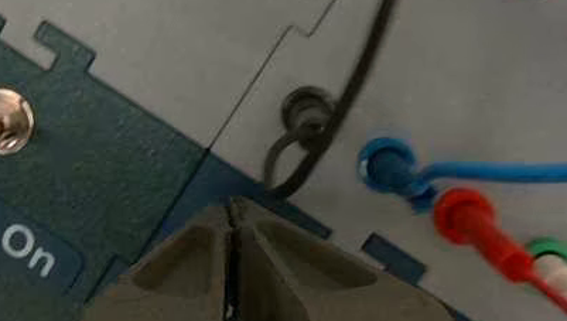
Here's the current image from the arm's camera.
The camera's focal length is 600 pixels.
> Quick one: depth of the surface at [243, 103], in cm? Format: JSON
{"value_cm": 14.8}
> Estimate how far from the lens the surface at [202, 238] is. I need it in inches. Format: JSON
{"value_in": 3.9}
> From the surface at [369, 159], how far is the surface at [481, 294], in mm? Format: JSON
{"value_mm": 44}
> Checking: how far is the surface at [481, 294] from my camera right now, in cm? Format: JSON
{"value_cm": 16.0}
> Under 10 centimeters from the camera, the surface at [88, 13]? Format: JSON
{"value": false}
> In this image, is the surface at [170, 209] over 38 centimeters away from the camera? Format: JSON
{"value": false}
